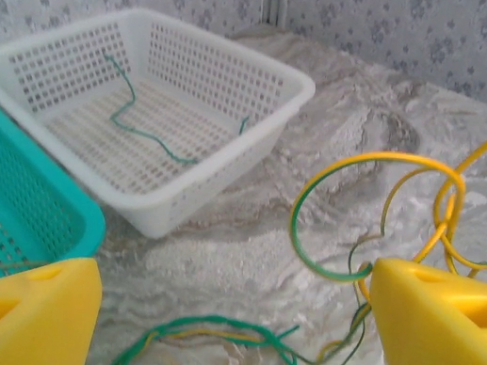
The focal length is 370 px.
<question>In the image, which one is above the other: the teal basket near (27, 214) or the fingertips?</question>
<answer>In the image, the teal basket near (27, 214) is above the fingertips.</answer>
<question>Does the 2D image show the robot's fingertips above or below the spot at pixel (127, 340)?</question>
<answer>In the 2D image, the robot's fingertips are above the spot at pixel (127, 340).</answer>
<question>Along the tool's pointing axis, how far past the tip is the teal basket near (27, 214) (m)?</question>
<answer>Roughly 0.217 metres ahead of the tips.</answer>
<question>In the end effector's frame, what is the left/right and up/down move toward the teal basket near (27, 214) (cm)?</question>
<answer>To line the gripper up with the teal basket near (27, 214) in its own frame, it should move 19.8 centimetres left and 14.5 centimetres down.</answer>
